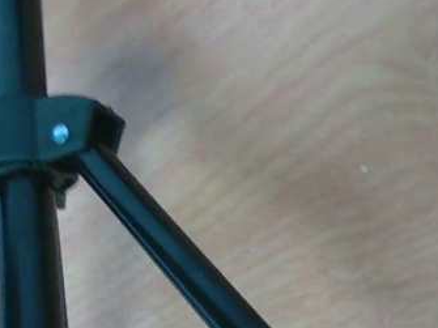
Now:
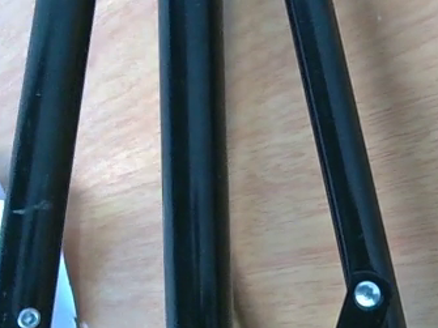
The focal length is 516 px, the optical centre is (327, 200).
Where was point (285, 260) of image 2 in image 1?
out of view
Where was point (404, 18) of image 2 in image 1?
[223, 260]
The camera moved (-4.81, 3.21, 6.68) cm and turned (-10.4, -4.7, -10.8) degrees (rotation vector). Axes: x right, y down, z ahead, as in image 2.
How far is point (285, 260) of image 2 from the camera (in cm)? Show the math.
In image 1: out of view, so can't triangulate
Depth by eye ≈ 18.1 cm
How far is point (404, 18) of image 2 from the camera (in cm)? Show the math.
In image 1: (223, 260)
Lens distortion: small
With the camera's turn undone = (223, 260) rotated by (10.4, 4.7, 10.8) degrees = (266, 150)
Parallax in x = 266 − 404 = -138 px
Pixels from centre = 266 − 327 = -61 px
Depth = (focal length × move right − pixels from centre × move ahead) / parallax = (516 × (-4.81) − (-61) × 6.68) / (-138) = (-2481.96 − (-407.48)) / (-138) = -2074.48 / (-138) = 15.0 cm
